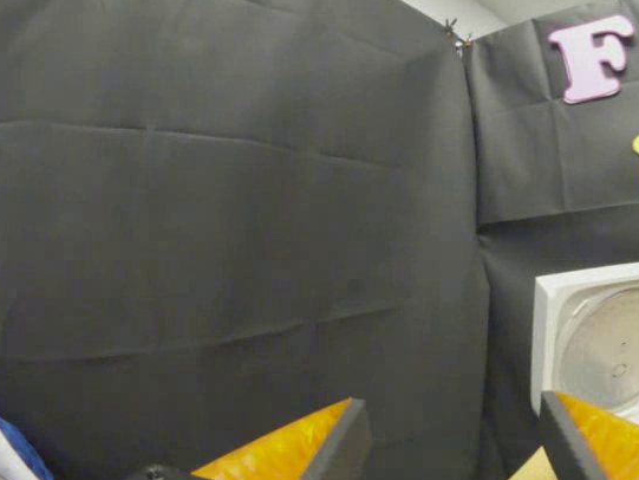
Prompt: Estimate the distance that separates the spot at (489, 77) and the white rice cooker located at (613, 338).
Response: Estimated: 121.2 centimetres.

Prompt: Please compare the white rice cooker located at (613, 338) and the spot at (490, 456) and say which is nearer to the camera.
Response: The white rice cooker located at (613, 338).

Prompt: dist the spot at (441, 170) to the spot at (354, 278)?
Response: Best guess: 51.5 centimetres.

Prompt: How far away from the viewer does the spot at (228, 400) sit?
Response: 67.5 centimetres from the camera.

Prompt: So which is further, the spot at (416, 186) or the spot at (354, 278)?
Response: I'd go with the spot at (416, 186).

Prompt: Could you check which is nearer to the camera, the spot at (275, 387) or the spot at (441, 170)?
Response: The spot at (275, 387), by the look of it.

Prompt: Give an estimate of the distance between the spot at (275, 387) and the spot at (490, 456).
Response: Somewhere around 85.4 centimetres.

